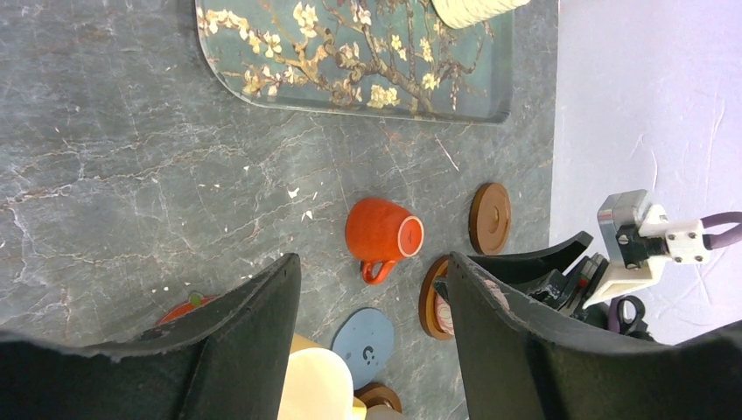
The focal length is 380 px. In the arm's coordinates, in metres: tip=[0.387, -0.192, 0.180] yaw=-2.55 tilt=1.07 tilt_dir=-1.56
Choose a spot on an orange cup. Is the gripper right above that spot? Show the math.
Orange cup: at (385, 232)
Where the gripper would land: (205, 229)
Gap right in the image ~ 0.143 m
Gap up in the image ~ -0.010 m
Image right, in the arm's axes = (cos(yaw), sin(yaw)) = (cos(-2.55), sin(-2.55)) = (-0.830, -0.558)
Image up, in the arm's axes = (-sin(yaw), cos(yaw)) = (0.558, -0.830)
Move = gap right * image right + gap up * image up = 0.143 * (-0.830, -0.558) + (-0.010) * (0.558, -0.830) = (-0.124, -0.071) m
Goal = tip + move = (0.387, -0.192) + (-0.124, -0.071) = (0.263, -0.263) m
Length of the move = sqrt((-0.124)**2 + (-0.071)**2) = 0.143 m
Lined up (within 0.02 m)? 0.143 >= 0.02, so no
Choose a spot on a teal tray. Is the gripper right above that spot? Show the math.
Teal tray: at (364, 57)
Where the gripper would land: (205, 229)
Gap right in the image ~ 0.146 m
Gap up in the image ~ 0.153 m
Image right, in the arm's axes = (cos(yaw), sin(yaw)) = (cos(-2.55), sin(-2.55)) = (-0.830, -0.558)
Image up, in the arm's axes = (-sin(yaw), cos(yaw)) = (0.558, -0.830)
Move = gap right * image right + gap up * image up = 0.146 * (-0.830, -0.558) + 0.153 * (0.558, -0.830) = (-0.036, -0.208) m
Goal = tip + move = (0.387, -0.192) + (-0.036, -0.208) = (0.351, -0.400) m
Length of the move = sqrt((-0.036)**2 + (-0.208)**2) = 0.211 m
Lined up (within 0.02 m)? 0.211 >= 0.02, so no
